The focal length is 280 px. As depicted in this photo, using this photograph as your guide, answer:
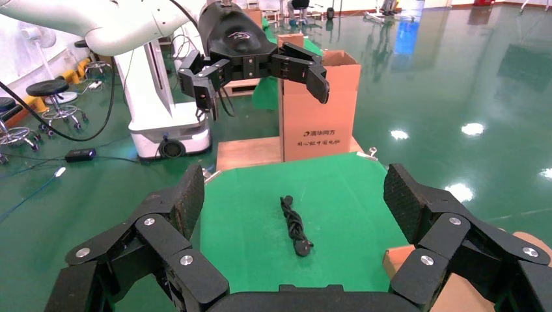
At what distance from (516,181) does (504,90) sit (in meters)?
1.720

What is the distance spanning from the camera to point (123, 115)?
314.4 cm

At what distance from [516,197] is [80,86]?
500.7cm

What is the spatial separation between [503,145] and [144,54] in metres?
2.730

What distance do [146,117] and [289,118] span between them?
1.248m

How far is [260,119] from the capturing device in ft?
9.330

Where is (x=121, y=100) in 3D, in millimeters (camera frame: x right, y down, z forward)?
(-1955, -737, 3529)

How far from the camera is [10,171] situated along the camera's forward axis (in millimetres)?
2303

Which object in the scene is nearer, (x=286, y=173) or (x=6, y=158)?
(x=286, y=173)

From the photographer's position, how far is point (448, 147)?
7.058 feet

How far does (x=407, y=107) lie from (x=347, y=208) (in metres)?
2.295

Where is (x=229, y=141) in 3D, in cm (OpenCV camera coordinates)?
(-41.3, -15.3, 243.0)

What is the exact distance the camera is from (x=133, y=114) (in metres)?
2.165

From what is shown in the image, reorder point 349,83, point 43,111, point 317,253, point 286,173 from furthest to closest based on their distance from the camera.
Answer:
point 43,111, point 349,83, point 286,173, point 317,253

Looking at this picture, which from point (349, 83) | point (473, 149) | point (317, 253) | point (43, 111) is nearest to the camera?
point (317, 253)

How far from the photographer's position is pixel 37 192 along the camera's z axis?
2062mm

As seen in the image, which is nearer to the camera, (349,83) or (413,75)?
(349,83)

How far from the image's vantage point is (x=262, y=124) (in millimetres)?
2747

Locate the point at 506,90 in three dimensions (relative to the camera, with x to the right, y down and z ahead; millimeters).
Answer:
(2431, -736, 2983)

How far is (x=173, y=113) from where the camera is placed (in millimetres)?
2296

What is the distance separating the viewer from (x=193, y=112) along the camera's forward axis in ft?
7.681

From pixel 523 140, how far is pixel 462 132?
1.360 feet

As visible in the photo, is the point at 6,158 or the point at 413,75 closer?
the point at 6,158
